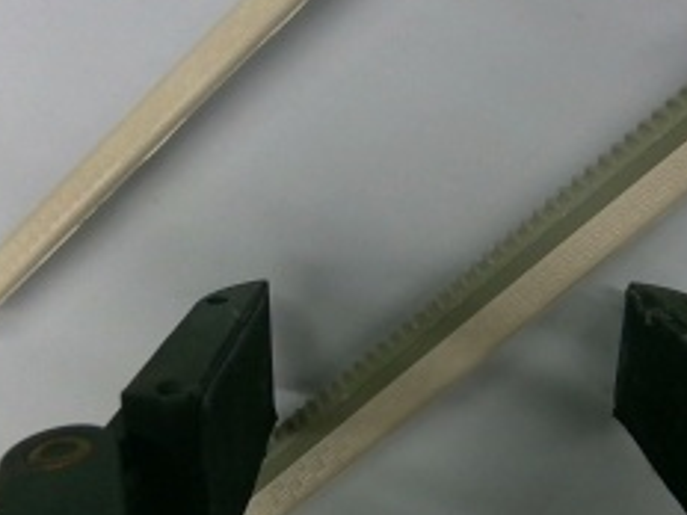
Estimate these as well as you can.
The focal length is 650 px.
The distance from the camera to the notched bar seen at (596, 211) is 9.9 centimetres.
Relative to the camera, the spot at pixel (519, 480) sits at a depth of 10.7 centimetres.
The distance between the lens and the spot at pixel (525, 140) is 10.0 centimetres.
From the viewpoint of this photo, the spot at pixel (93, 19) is 10.6 centimetres away.
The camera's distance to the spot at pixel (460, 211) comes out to 10.3 centimetres.
